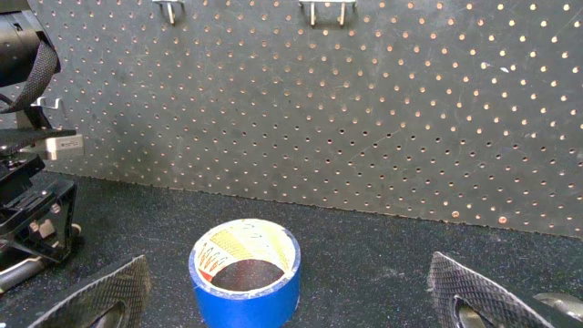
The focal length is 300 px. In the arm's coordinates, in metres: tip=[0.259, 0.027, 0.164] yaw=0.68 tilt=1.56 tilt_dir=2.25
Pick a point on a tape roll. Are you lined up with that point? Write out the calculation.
Tape roll: pixel (246, 268)
Going straight down, the gripper lands: below the image
Offset right in the image ≈ -0.045 m
Offset up in the image ≈ 0.139 m
Image right, in the arm's axes = (cos(yaw), sin(yaw)) = (cos(0.68), sin(0.68)) = (0.778, 0.629)
Image up, in the arm's axes = (-sin(yaw), cos(yaw)) = (-0.629, 0.778)
Move = offset right · image right + offset up · image up = -0.045 · (0.778, 0.629) + 0.139 · (-0.629, 0.778) = (-0.122, 0.080) m
New position = tip + move = (0.259, 0.027) + (-0.122, 0.080) = (0.137, 0.107) m
Distance to move = √((-0.122)² + 0.080²) = 0.146 m
Lined up (within 0.02 m)? 0.146 ≥ 0.02, so no
